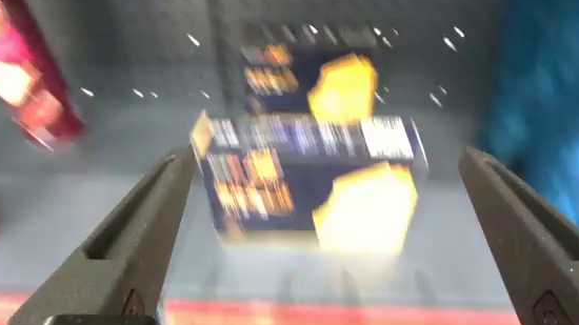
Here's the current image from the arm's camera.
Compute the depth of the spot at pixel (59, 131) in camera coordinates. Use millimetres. 420 millimetres.
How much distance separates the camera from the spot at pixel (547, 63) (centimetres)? 28.8 centimetres.
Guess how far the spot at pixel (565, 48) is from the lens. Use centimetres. 26.7 centimetres.
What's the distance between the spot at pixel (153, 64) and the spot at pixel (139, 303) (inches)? 18.4 inches.
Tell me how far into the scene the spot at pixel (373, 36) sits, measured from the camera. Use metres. 0.443 metres.
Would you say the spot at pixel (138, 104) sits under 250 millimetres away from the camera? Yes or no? No.
